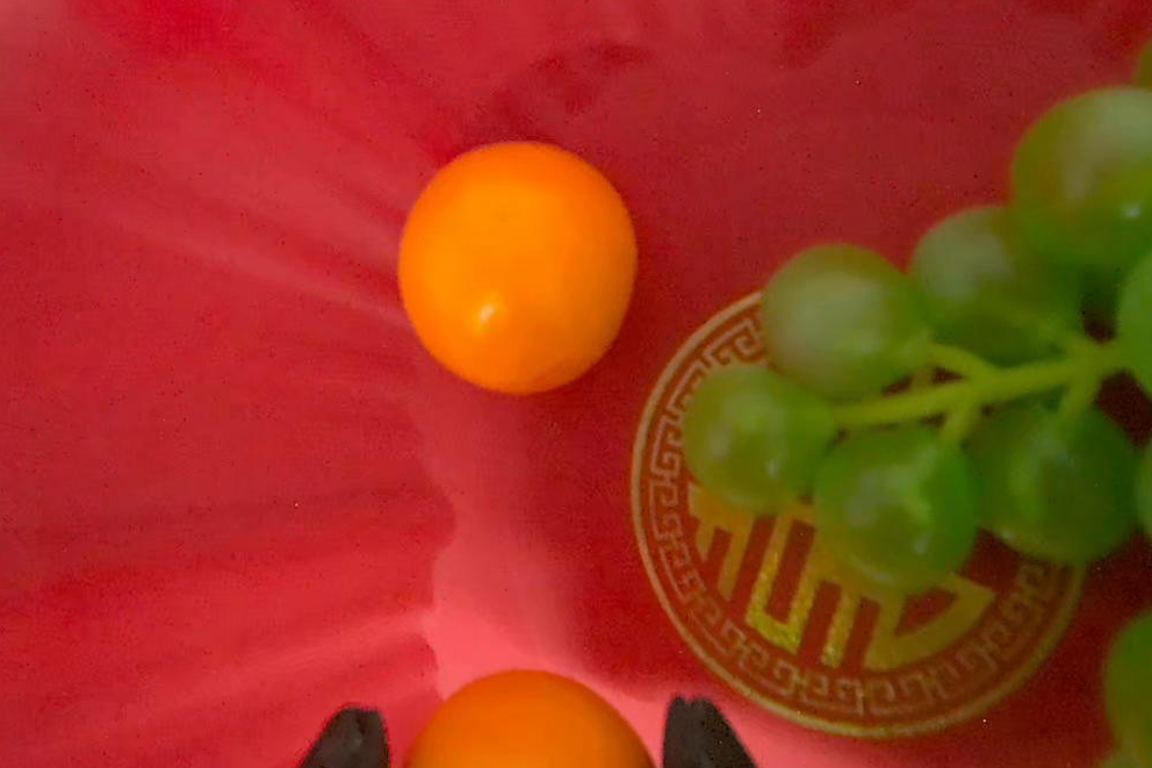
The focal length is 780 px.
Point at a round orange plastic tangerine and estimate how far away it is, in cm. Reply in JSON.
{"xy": [518, 245], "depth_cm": 10.1}
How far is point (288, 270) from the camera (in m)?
0.125
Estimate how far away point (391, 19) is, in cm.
12.1
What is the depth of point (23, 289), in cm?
11.0
